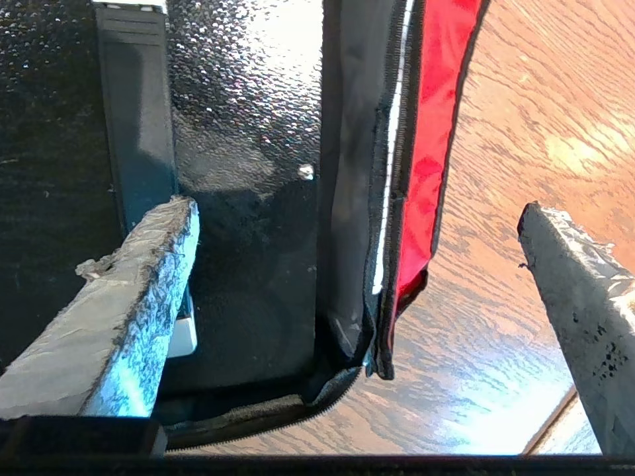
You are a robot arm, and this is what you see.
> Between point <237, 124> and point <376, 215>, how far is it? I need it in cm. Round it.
9 centimeters
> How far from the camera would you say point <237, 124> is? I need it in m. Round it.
0.20 meters
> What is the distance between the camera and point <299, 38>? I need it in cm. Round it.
20 centimeters
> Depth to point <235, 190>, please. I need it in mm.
210 millimeters
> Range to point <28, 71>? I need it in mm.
167 millimeters
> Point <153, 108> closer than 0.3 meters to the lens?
yes
